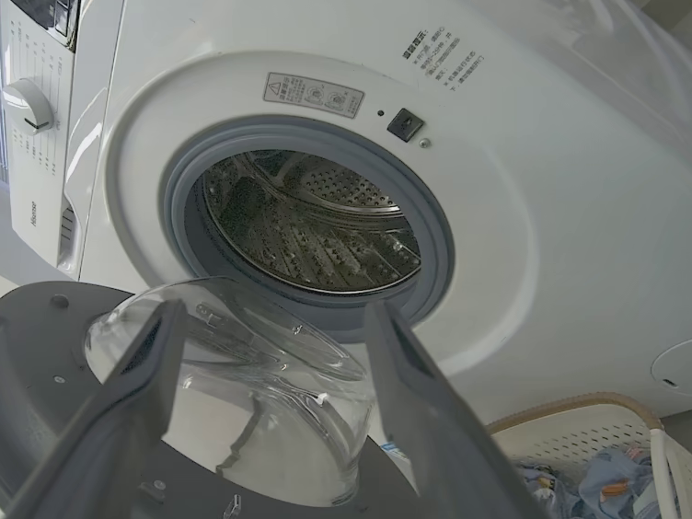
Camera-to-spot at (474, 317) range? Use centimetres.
53 centimeters
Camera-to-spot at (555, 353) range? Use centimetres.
52 centimeters
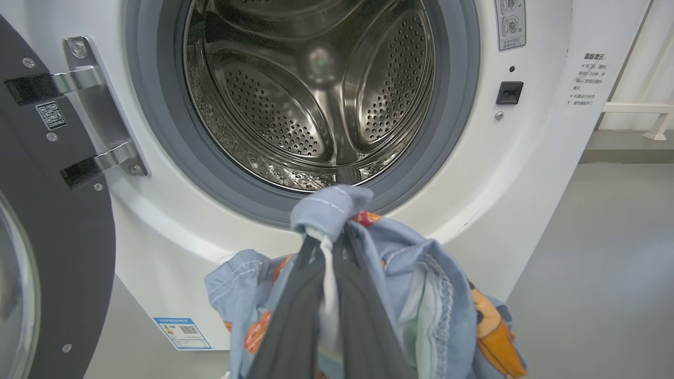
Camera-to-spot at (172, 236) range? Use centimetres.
32 centimeters
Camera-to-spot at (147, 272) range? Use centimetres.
35 centimeters
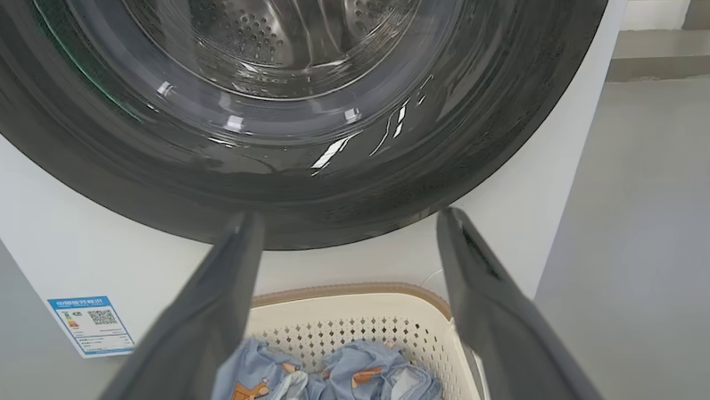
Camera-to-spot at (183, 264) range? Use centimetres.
48 centimeters
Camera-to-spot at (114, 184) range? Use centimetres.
37 centimeters
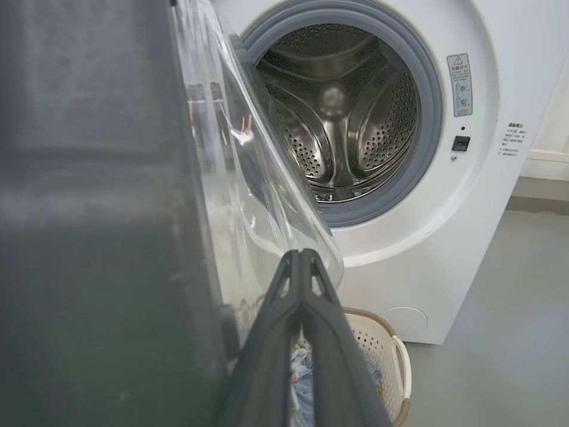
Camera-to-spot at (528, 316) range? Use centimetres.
69 centimeters
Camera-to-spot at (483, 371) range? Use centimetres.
58 centimeters
